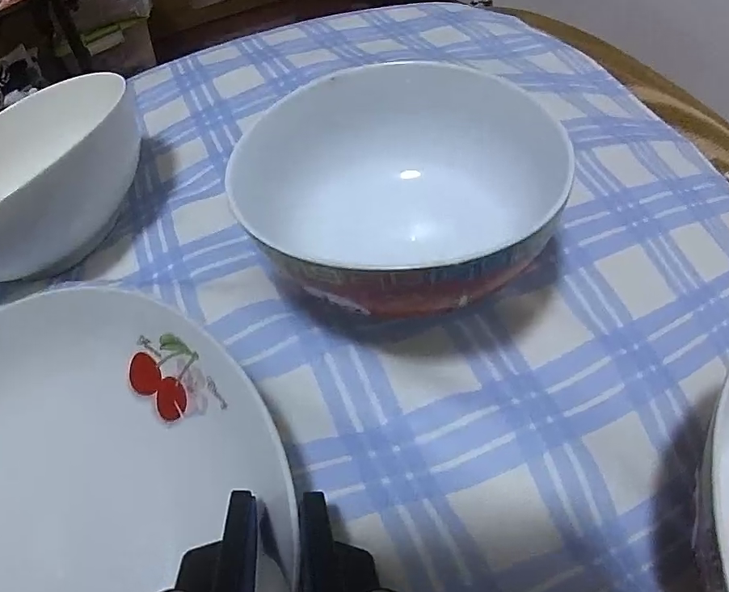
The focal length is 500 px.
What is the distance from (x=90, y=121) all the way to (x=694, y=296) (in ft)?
1.00

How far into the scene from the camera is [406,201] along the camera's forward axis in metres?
0.20

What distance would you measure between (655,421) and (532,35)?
0.31 m

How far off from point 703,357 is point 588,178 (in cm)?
9.7

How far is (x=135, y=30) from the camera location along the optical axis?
1.22m

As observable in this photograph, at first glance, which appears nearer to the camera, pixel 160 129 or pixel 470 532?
pixel 470 532

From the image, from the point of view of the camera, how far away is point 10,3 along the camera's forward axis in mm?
702

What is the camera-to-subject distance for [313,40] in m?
0.33

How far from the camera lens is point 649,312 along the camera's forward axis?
0.569ft

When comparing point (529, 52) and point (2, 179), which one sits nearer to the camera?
point (2, 179)

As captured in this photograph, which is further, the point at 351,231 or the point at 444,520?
the point at 351,231

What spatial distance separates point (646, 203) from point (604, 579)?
168 millimetres

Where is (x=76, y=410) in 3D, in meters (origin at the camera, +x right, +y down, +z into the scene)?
(-0.102, 0.039, 0.153)

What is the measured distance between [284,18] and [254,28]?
129 mm

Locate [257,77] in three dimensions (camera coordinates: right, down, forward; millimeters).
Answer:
(-62, -143, 295)

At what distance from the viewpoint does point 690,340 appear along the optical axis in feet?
0.54

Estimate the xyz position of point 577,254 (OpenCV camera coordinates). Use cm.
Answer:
(8.7, -1.9, 19.0)

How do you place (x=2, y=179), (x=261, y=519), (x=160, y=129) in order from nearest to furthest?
1. (x=261, y=519)
2. (x=2, y=179)
3. (x=160, y=129)

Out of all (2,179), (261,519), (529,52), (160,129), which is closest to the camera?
(261,519)

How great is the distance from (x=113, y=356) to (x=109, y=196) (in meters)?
0.09

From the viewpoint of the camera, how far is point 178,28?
5.305 feet

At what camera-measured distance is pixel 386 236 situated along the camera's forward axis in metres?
0.20

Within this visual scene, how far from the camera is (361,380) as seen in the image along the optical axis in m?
0.16
